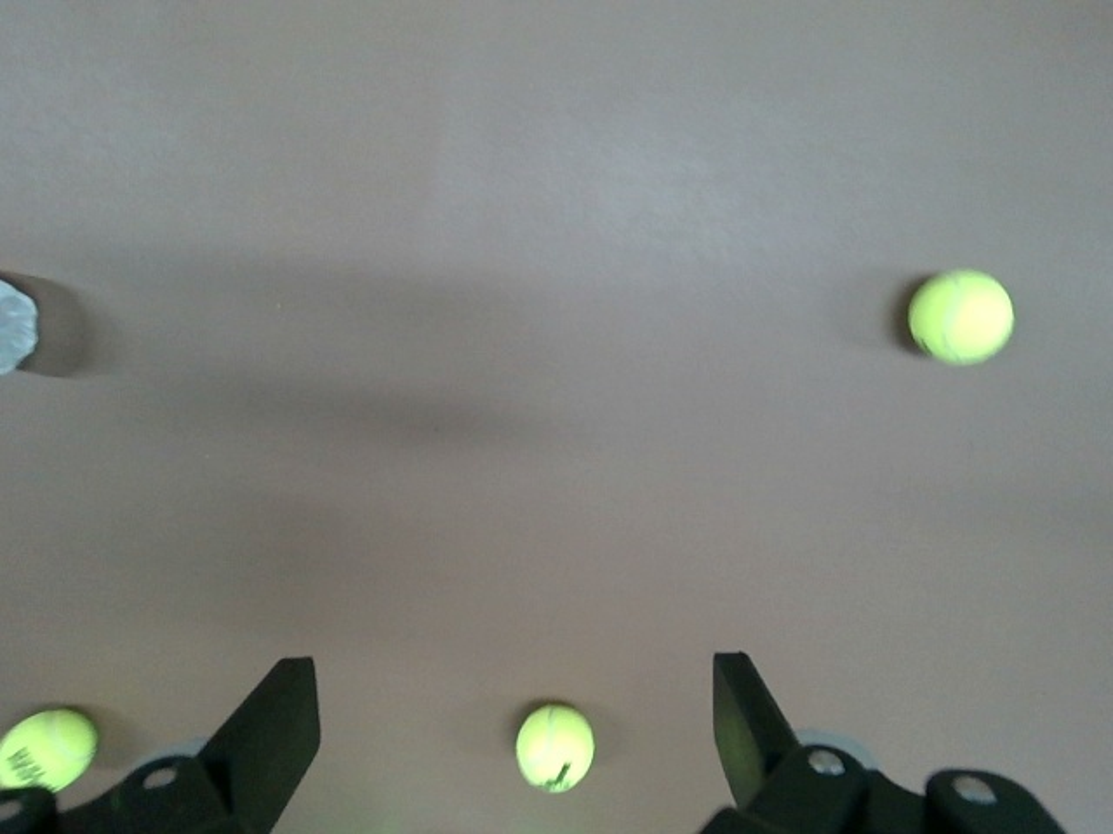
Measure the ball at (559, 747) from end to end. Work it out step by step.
Physical span ≈ 6.6 cm
Opposite edges: (517, 747), (593, 747)
Span in pixels = 593 - 517 = 76 px
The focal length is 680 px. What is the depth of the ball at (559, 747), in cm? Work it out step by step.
Depth = focal length * physical span / span in pixels = 680 * 6.6 / 76 = 59.1 cm
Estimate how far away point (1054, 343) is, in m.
0.532
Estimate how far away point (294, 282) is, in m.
0.513
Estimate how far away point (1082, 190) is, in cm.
50.1
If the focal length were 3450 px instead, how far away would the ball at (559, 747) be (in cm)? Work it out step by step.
Depth = focal length * physical span / span in pixels = 3450 * 6.6 / 76 = 299.6 cm
